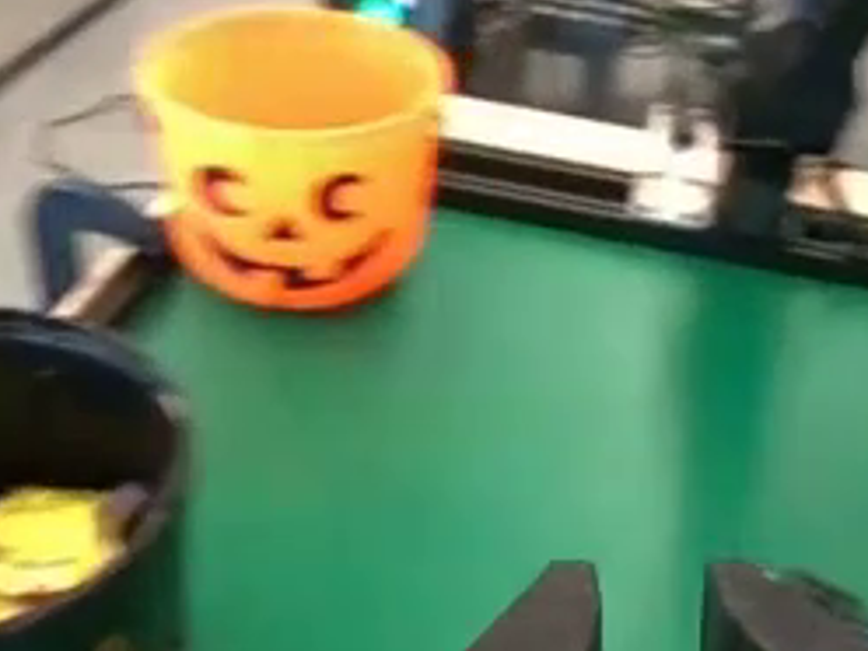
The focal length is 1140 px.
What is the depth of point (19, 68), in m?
2.774
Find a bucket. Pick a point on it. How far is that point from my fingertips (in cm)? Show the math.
Where the fingertips would meet: at (662, 617), depth ≈ 11.0 cm
Bucket: at (288, 92), depth ≈ 72.9 cm
Ahead = object depth - fingertip depth = 72.9 - 11.0 = 61.9 cm
Right of the fingertips ≈ -18.3 cm
Down from the fingertips ≈ -22.9 cm
Total distance = sqrt(ahead^2 + right^2 + down^2) = sqrt(61.9^2 + (-18.3)^2 + (-22.9)^2) = 68.5 cm
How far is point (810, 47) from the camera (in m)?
0.677
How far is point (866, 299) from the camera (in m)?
0.783
